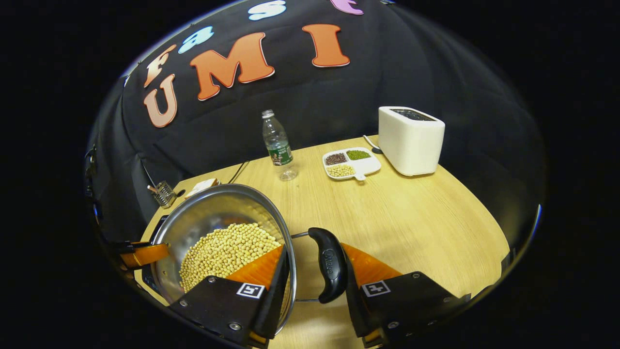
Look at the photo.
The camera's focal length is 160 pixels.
(1) Estimate the distance between the camera and the spot at pixel <183, 189>. Tell me briefly.
Solution: About 55.8 cm from the camera.
(2) Roughly how much farther back than the pot seen at <213, 208> is the spot at pixel <270, 109>? Tell me briefly.
Solution: 36.6 cm farther.
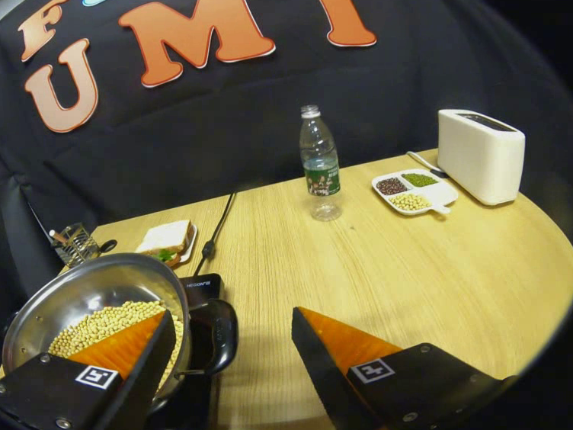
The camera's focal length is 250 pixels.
(3) Estimate the distance between the camera and the pot seen at <81, 293>. Tell me briefly.
Solution: About 22.8 cm from the camera.
(4) Roughly how much farther back than the black induction cooktop seen at <202, 283> is the spot at pixel <286, 49>? Tell me briefly.
Solution: 20.8 cm farther.
